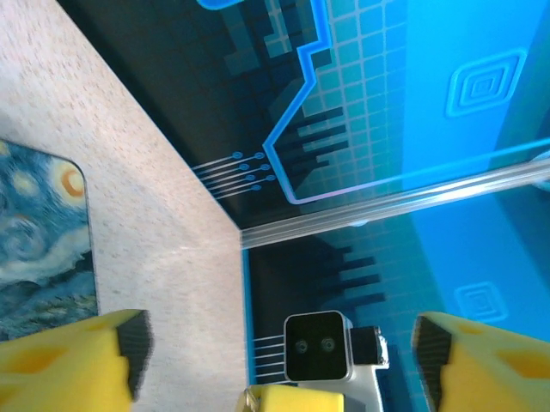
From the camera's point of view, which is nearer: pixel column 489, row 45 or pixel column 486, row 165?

pixel column 489, row 45

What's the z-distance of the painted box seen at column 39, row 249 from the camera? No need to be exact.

194mm

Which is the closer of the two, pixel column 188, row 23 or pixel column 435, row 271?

pixel column 188, row 23

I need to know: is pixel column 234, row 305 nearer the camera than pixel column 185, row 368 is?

no

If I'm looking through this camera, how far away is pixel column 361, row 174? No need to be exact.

737mm

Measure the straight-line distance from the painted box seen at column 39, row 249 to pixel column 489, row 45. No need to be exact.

626mm

